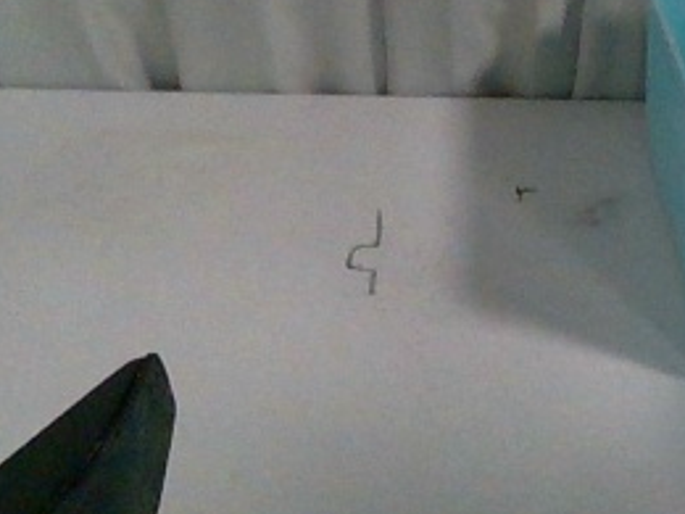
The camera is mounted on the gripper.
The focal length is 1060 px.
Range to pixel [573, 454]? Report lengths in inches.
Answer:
approx. 17.1 inches
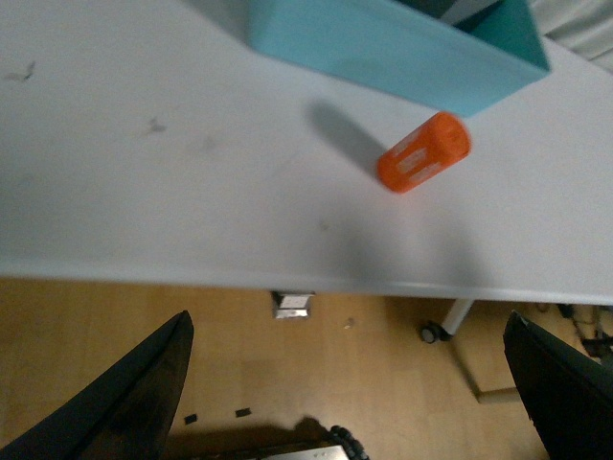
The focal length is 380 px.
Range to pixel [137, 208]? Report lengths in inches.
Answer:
approx. 10.6 inches
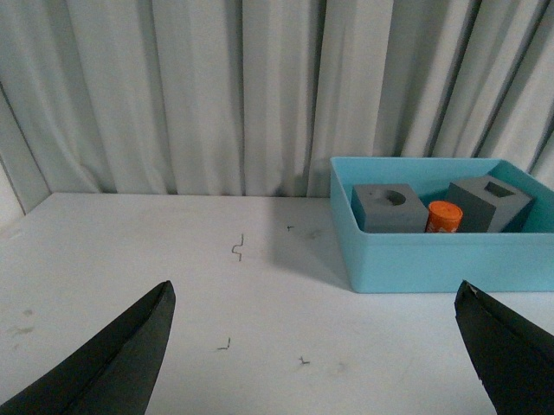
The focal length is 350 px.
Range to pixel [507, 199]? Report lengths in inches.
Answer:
approx. 20.2 inches
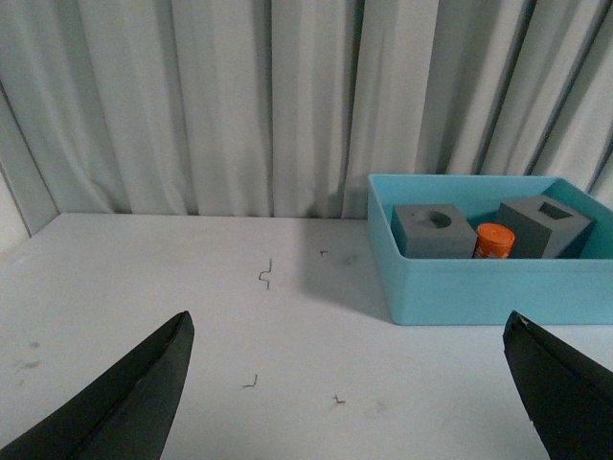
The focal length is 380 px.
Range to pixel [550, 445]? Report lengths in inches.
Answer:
approx. 3.3 inches
